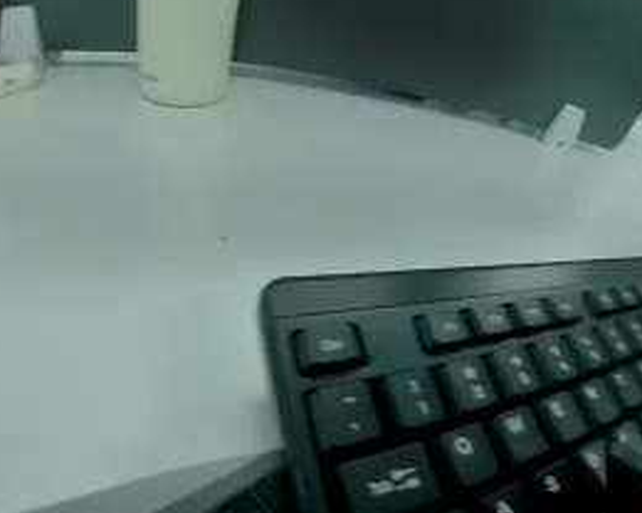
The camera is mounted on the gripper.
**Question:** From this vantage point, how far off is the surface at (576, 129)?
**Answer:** 0.375 m

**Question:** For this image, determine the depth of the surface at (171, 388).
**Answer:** 0.122 m

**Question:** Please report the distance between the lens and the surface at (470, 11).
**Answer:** 0.291 m

